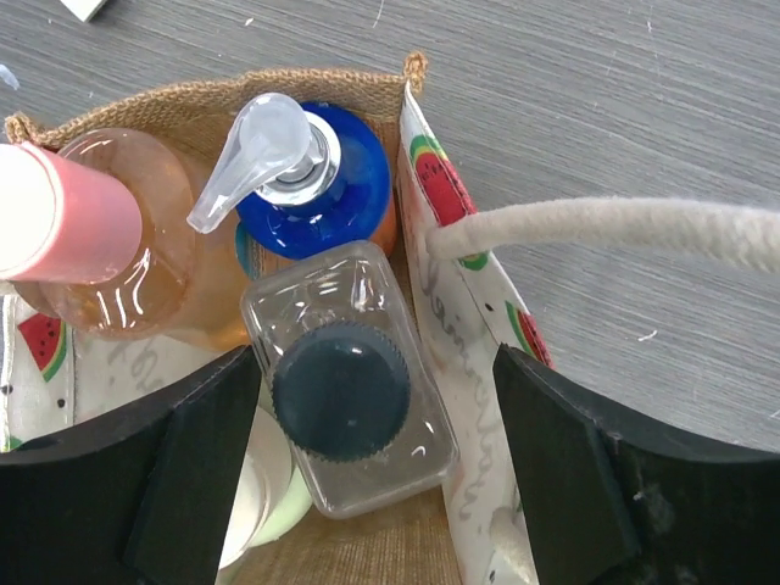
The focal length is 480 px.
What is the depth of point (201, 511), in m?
0.104
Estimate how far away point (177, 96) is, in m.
0.148
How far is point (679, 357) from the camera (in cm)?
28.9
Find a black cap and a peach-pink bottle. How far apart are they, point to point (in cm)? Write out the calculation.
Black cap: at (339, 389), depth ≈ 11.8 cm
Peach-pink bottle: at (101, 250), depth ≈ 11.7 cm
Offset across the image ≈ 6.8 cm
Depth offset = 11.8 − 11.7 = 0.1 cm
Distance = √(offset across the image² + depth offset²) = √(6.8² + 0.1²) = 6.8 cm
